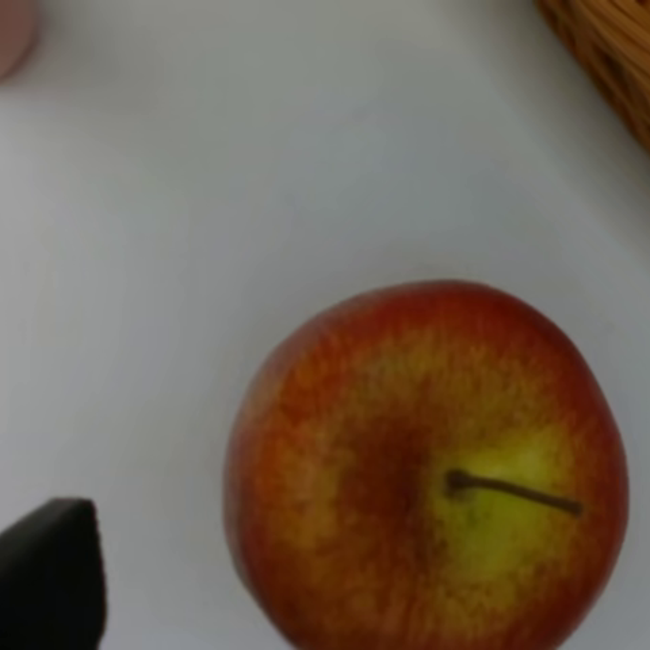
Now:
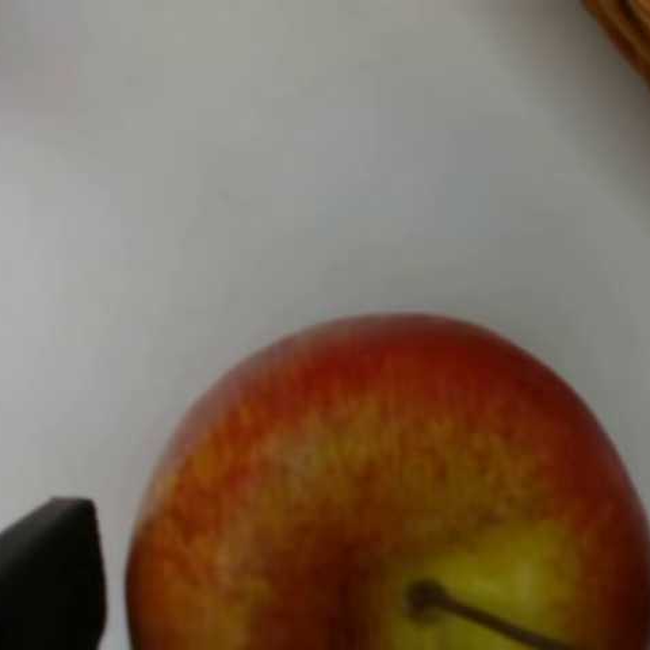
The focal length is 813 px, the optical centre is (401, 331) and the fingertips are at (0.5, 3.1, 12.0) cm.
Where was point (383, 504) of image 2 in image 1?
[435, 405]
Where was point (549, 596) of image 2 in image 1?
[549, 478]
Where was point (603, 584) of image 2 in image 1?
[588, 472]
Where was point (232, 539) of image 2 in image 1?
[328, 423]
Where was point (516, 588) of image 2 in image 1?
[526, 472]
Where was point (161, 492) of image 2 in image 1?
[268, 396]
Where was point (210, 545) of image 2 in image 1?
[312, 426]
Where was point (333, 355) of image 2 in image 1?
[400, 301]
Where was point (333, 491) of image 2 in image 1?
[400, 393]
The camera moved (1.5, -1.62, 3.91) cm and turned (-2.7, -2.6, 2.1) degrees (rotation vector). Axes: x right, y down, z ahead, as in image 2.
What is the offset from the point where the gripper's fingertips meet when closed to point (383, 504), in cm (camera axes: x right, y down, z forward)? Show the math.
Match in image 1: (435, 405)
Lens distortion: small
Corrected for the turn = (435, 405) rotated by (2.7, 2.6, -2.1) degrees = (474, 365)
Disparity in y = 365 − 504 = -139 px
Pixels from centre = 365 − 331 = 34 px
Depth = (focal length × move down − pixels from centre × move ahead) / disparity = (813 × (-1.62) − 34 × 3.91) / (-139) = (-1317.06 − 132.94) / (-139) = -1450 / (-139) = 10.4 cm
Right of the camera = (x − centre x) × depth / focal length = (383 − 401) × 10.4 / 813 = -0.2 cm
Down from the camera = (y − centre y) × depth / focal length = (504 − 331) × 10.4 / 813 = 2.2 cm
Offset = (right, down, depth) − fingertips = (-0.2, 2.2, 10.4) − (0.5, 3.1, 12.0) = (-0.7, -0.9, -1.6) cm
If I closed now, would that point be between the fingertips? maybe
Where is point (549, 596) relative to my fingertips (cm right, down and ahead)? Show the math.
Match in image 1: (549, 478)
Lens distortion: small
Corrected for the turn = (549, 478) rotated by (2.7, 2.6, -2.1) degrees = (591, 434)
Disparity in y = 434 − 596 = -162 px
Pixels from centre = 434 − 331 = 103 px
Depth = (focal length × move down − pixels from centre × move ahead) / disparity = (813 × (-1.62) − 103 × 3.91) / (-162) = (-1317.06 − 402.73) / (-162) = -1719.79 / (-162) = 10.6 cm
Right of the camera = (x − centre x) × depth / focal length = (549 − 401) × 10.6 / 813 = 1.9 cm
Down from the camera = (y − centre y) × depth / focal length = (596 − 331) × 10.6 / 813 = 3.5 cm
Offset = (right, down, depth) − fingertips = (1.9, 3.5, 10.6) − (0.5, 3.1, 12.0) = (1.4, 0.4, -1.4) cm
If I closed now, would that point be between the fingertips? yes
